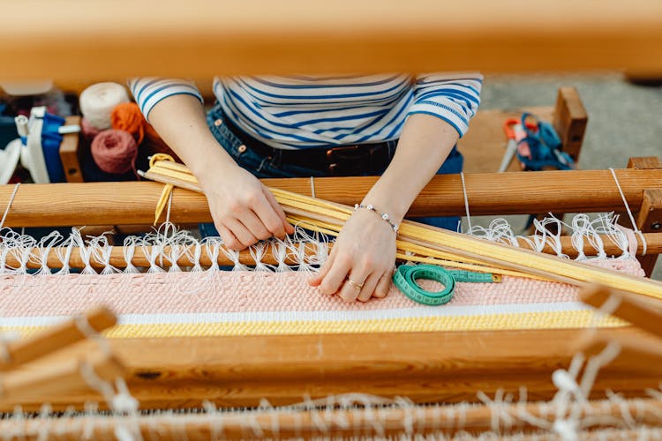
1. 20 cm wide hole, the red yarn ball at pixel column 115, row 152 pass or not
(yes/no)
Yes
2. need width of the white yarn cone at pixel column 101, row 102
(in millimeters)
88
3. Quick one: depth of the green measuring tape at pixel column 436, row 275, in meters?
1.140
